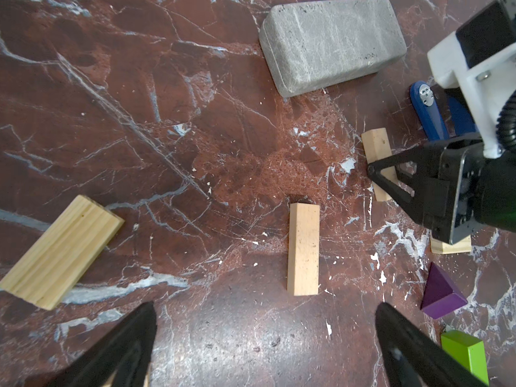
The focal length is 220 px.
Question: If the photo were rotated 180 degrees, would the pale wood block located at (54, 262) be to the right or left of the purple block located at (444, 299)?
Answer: right

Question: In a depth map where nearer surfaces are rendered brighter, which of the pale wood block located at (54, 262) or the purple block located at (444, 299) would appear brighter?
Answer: the pale wood block

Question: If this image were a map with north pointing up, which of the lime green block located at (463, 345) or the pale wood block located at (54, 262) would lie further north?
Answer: the pale wood block

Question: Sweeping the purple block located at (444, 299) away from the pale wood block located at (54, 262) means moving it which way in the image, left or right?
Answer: right

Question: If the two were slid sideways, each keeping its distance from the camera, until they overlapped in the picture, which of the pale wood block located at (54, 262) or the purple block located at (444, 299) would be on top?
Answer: the pale wood block

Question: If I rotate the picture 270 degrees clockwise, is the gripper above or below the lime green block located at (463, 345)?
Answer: below

